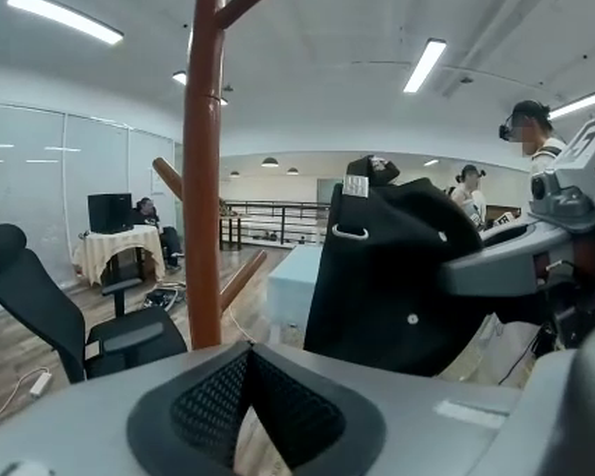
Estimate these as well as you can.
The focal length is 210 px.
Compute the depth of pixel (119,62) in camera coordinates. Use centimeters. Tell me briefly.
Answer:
Along the camera's viewing axis, pixel (119,62) is 192.2cm out.
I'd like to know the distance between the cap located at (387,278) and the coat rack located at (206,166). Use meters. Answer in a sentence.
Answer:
The actual distance between the cap located at (387,278) and the coat rack located at (206,166) is close to 0.163m.
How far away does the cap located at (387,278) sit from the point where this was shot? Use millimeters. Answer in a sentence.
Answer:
In this image, the depth of the cap located at (387,278) is roughly 147mm.
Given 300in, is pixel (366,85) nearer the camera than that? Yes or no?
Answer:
yes
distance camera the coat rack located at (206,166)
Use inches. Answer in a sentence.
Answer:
From the lens, the coat rack located at (206,166) is about 6.2in away.
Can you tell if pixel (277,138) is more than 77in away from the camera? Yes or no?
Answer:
yes
